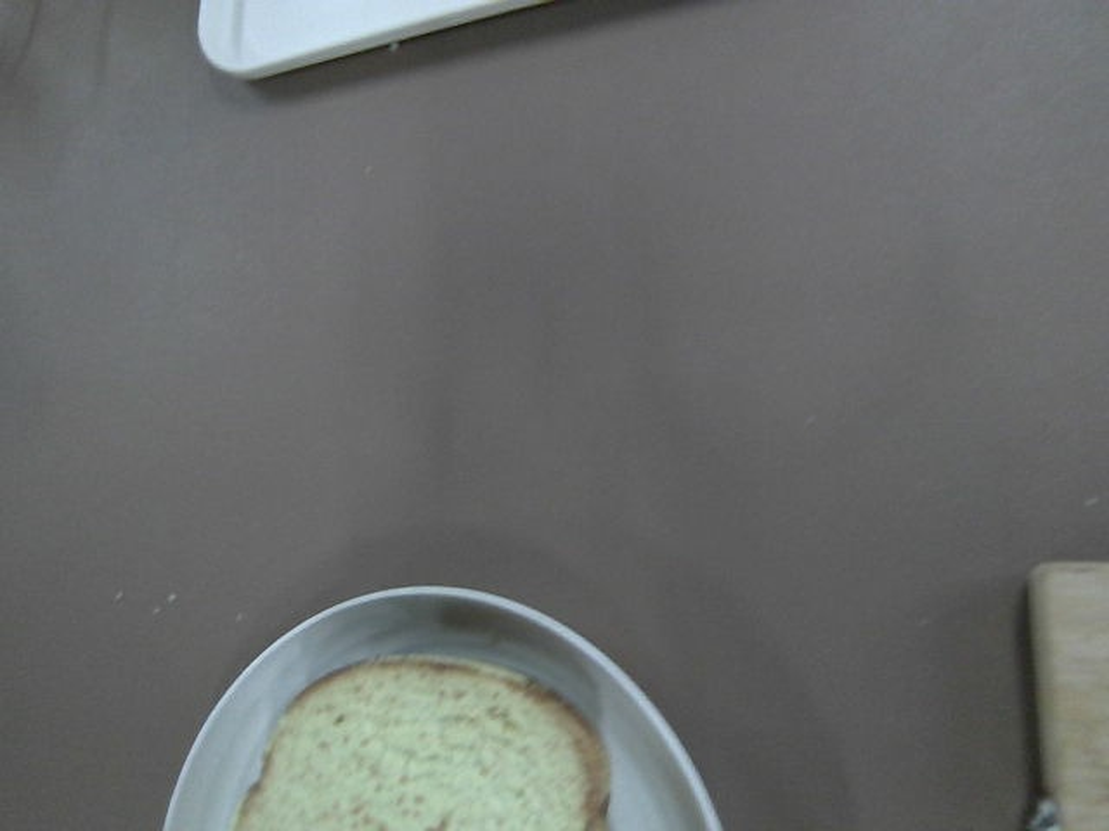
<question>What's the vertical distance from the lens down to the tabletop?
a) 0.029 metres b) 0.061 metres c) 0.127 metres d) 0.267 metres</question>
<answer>d) 0.267 metres</answer>
